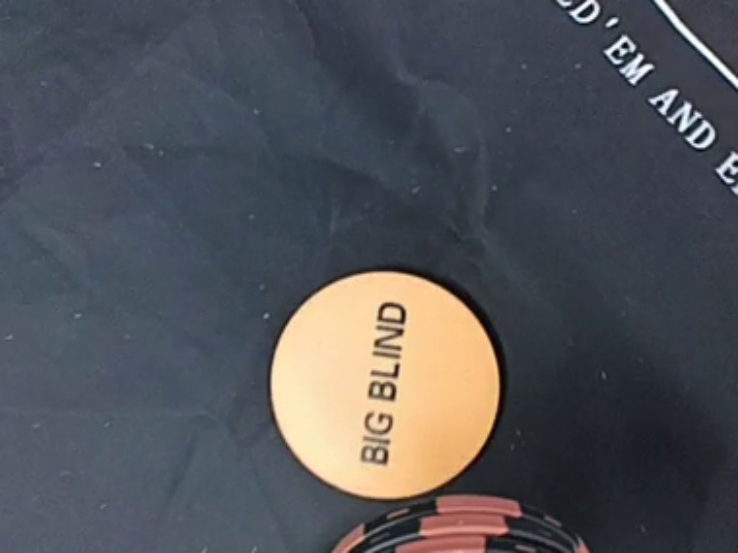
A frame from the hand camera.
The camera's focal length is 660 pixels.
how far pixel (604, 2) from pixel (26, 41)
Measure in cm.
~15.2 cm
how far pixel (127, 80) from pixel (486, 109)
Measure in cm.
~8.9 cm
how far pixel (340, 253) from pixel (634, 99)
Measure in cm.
~7.3 cm
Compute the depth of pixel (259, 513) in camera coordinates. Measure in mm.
~143 mm
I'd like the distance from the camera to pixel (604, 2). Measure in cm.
~13.7 cm
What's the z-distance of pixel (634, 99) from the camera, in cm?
~13.5 cm
